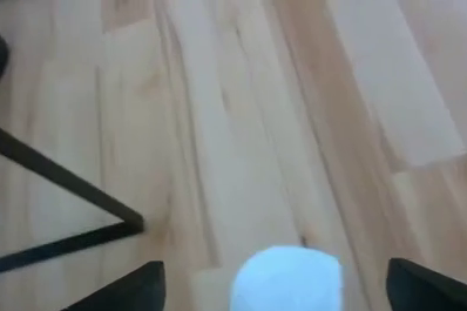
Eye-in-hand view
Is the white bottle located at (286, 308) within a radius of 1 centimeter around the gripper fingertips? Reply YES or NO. NO
